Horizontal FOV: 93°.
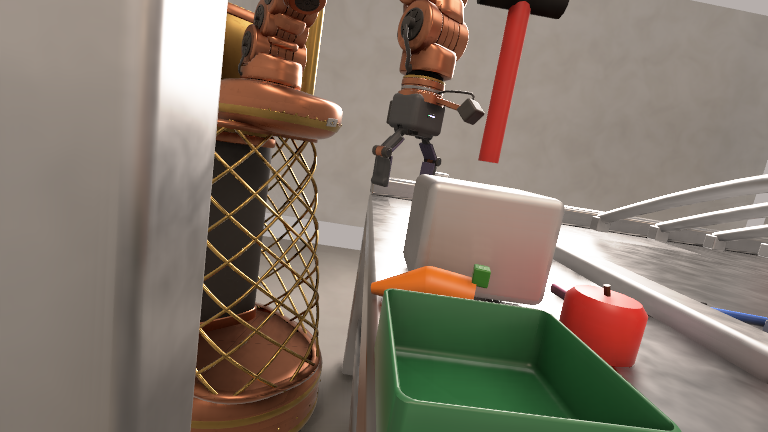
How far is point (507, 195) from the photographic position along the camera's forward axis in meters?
0.410

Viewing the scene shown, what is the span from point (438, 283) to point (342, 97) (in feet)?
12.749

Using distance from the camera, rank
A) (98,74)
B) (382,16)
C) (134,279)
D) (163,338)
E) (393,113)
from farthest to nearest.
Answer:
(382,16) > (393,113) > (163,338) > (134,279) > (98,74)

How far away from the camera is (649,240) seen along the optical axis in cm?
134.4

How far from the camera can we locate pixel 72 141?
0.257 meters

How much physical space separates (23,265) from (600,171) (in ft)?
15.862

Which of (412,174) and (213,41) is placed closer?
(213,41)

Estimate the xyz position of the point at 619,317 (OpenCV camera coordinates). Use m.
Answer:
(0.201, 0.087, 0.314)

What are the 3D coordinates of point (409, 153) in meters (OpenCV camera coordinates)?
(0.284, -0.697, 4.094)

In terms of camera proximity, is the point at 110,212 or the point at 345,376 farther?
the point at 345,376

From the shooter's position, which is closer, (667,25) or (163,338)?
(163,338)

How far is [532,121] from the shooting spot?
4085mm

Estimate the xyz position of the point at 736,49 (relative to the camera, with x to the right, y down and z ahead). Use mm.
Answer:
(3877, -1831, 4036)

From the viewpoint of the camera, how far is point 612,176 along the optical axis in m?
4.225

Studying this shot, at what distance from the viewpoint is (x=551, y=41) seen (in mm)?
3950

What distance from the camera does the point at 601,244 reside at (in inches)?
41.02

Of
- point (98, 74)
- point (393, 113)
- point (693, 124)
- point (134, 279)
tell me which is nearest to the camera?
point (98, 74)

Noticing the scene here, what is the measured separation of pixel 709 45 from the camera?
401.8 cm

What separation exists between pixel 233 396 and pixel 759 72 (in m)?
5.920

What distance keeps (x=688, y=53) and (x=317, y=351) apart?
199.86 inches

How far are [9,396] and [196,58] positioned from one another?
0.307 m

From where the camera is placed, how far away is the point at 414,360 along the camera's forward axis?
271mm

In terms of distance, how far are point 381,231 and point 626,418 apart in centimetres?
55.4
